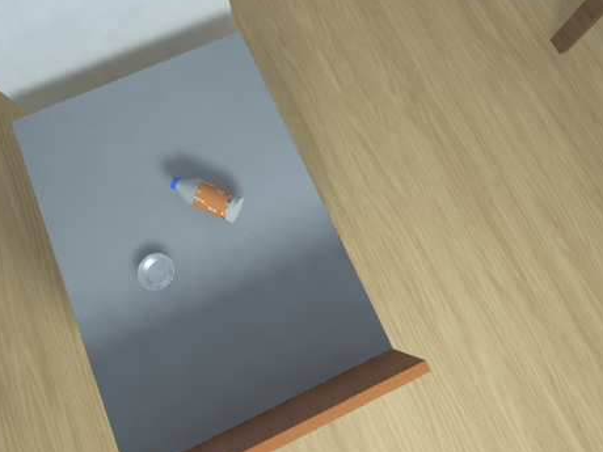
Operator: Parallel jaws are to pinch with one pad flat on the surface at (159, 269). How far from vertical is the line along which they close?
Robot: 1°
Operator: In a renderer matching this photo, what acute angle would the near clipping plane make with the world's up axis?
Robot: 80°
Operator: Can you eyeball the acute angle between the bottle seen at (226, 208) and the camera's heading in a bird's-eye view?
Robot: 65°
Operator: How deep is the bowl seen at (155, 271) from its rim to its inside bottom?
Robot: 1.7 cm
